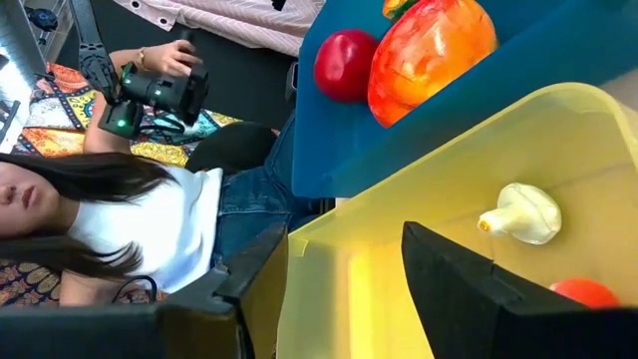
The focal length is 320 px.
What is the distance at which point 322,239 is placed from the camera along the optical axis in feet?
0.963

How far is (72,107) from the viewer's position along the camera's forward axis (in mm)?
1354

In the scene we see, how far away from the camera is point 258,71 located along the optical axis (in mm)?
2045

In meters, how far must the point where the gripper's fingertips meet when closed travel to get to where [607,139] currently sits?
0.103

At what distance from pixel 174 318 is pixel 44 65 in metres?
3.372

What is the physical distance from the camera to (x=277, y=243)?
83mm

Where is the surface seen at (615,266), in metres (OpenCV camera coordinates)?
(0.122, 0.036, 0.132)

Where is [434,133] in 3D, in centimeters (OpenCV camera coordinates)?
(6.5, -2.6, 18.1)

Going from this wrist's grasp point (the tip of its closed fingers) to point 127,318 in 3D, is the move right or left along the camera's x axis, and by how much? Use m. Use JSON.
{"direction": "left", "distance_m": 0.031}

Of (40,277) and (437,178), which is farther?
(40,277)

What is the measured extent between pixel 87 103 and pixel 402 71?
163.2 centimetres

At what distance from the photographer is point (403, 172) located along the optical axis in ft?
0.587

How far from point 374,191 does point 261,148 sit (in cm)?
63.4

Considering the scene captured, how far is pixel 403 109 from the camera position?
0.183m

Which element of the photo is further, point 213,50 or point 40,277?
point 213,50

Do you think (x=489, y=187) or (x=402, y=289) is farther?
(x=402, y=289)

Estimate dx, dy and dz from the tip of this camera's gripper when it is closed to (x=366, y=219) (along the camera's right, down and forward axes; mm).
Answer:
(24, 11, 132)

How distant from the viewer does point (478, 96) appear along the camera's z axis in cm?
15.4

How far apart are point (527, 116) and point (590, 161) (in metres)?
0.039

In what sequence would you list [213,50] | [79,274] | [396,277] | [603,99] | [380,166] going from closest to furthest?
1. [603,99]
2. [380,166]
3. [396,277]
4. [79,274]
5. [213,50]

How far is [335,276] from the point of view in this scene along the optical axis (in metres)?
0.296

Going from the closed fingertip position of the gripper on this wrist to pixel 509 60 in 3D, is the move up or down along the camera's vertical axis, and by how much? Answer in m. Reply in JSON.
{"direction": "up", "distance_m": 0.068}

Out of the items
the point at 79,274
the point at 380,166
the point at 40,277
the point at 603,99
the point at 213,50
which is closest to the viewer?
the point at 603,99

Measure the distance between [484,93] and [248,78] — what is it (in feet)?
6.563

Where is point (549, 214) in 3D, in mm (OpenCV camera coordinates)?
(107, 16, 149)

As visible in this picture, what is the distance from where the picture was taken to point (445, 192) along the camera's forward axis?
19.1 centimetres

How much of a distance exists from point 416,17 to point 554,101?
0.292 feet
